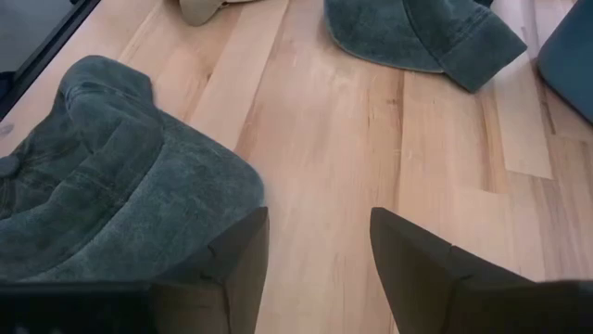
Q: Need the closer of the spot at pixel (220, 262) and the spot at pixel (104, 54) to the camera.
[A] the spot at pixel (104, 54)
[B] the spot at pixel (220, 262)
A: B
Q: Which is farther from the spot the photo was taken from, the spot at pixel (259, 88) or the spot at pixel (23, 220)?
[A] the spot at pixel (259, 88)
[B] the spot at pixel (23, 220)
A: A
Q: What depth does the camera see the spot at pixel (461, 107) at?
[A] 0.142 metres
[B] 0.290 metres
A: B
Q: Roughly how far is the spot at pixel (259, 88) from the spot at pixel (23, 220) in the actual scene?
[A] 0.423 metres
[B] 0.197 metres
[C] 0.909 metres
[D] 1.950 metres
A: B
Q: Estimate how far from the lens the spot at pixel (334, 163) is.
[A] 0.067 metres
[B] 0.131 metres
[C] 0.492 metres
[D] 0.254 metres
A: D
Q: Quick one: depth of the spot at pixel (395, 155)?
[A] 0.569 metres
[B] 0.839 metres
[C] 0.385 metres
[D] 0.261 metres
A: D
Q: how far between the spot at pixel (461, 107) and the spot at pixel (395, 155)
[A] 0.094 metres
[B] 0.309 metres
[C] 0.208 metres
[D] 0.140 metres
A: A
